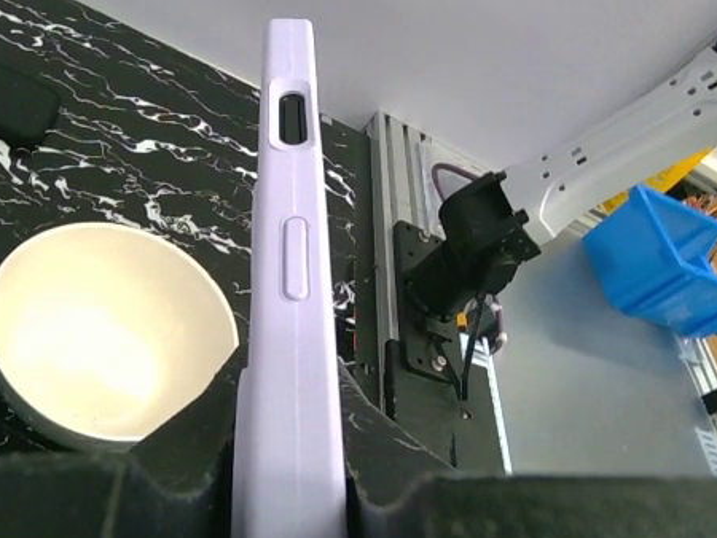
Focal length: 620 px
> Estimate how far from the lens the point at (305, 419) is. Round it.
3 in.
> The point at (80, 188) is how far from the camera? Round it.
20 in.
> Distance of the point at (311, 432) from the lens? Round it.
3 in.
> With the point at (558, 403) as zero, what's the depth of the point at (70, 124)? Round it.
-6 in.
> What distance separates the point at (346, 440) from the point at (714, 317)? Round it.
38 in.
